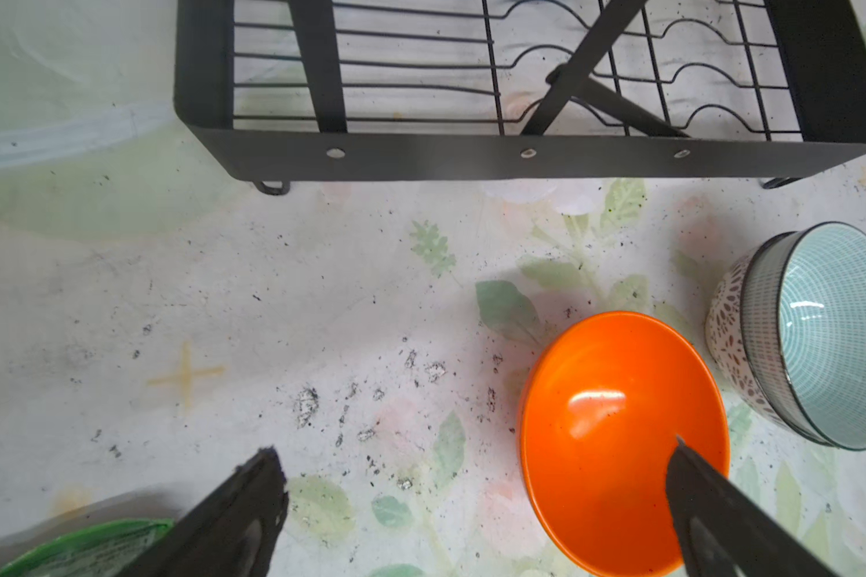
To hold on to the mint bowl located at (837, 331) for as long as possible while panning, which way should the camera go, right or left? Answer: Right.
Which side of the image centre has room free of the orange bowl located at (608, 426), right or left? Answer: Left.
